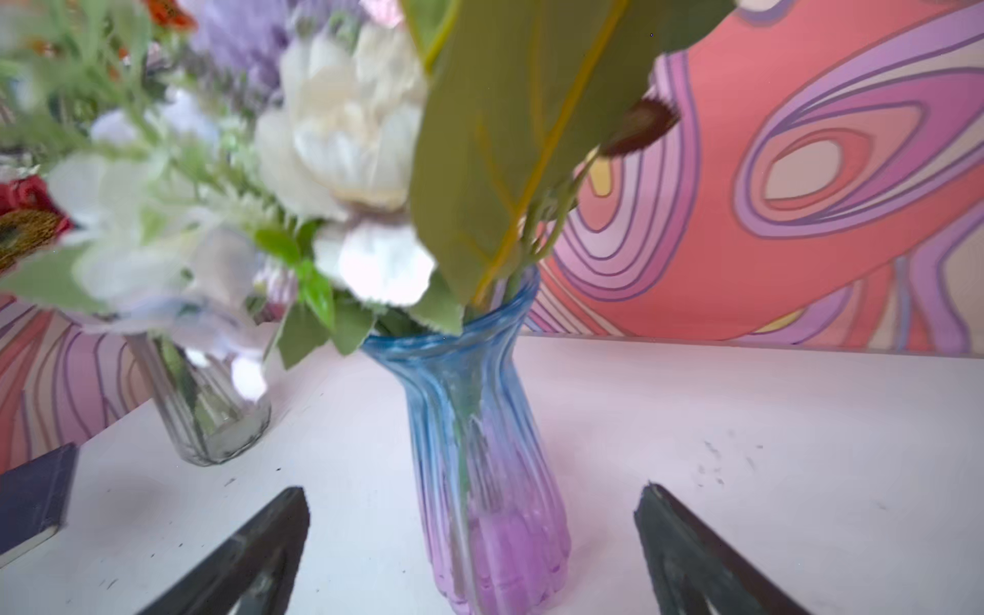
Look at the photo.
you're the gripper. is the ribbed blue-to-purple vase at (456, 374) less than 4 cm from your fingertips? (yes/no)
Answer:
no
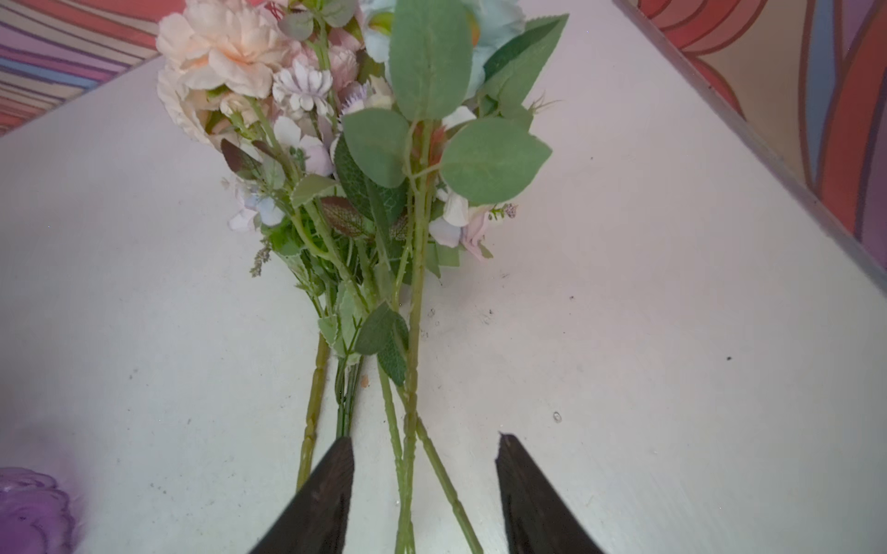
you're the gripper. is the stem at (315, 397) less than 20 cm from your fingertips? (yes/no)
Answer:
yes
